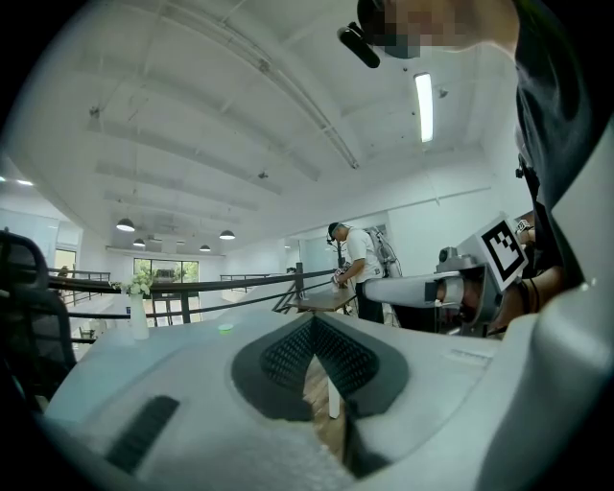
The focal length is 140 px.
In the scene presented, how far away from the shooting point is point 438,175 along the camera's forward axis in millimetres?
2269

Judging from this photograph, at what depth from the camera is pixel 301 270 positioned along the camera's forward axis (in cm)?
426.0

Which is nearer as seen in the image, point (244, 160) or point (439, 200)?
point (439, 200)

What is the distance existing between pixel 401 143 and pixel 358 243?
2778 mm

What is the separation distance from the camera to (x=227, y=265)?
6238 millimetres

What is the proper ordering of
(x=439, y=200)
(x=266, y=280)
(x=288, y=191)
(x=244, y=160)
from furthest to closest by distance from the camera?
(x=288, y=191) → (x=244, y=160) → (x=439, y=200) → (x=266, y=280)

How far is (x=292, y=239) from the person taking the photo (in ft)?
20.449

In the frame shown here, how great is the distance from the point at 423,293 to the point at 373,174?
3737 millimetres

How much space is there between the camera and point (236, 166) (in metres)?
3.314

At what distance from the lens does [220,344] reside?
54.5 cm

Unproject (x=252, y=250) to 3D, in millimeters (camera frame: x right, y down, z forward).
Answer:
(-2394, 325, 5594)

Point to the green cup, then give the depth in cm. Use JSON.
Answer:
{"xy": [225, 328], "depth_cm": 60.9}

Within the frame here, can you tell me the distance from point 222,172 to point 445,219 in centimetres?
526.7

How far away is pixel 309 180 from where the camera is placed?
14.083 feet

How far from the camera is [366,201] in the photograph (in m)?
3.208

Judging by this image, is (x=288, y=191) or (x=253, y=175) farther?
(x=288, y=191)

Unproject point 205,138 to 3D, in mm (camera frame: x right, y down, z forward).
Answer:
(-2236, -2198, 2243)

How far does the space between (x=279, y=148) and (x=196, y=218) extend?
4.618m
